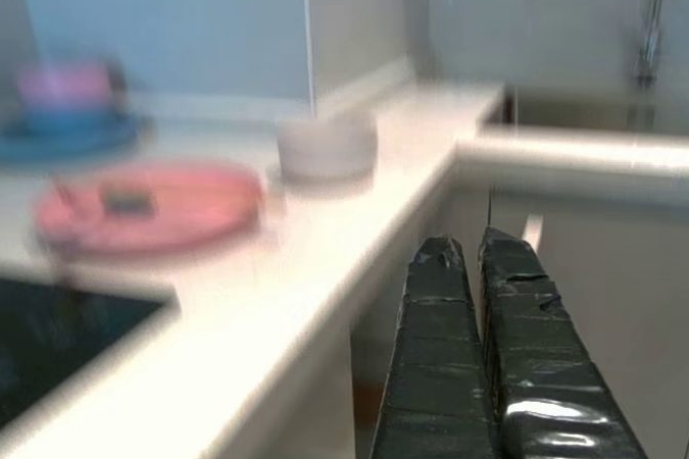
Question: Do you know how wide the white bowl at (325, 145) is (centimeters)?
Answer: I'd estimate 6.3 centimeters.

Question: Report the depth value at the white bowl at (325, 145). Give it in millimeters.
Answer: The white bowl at (325, 145) sits about 692 millimeters away.

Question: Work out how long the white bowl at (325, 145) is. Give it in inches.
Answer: My estimate is 4.1 inches.

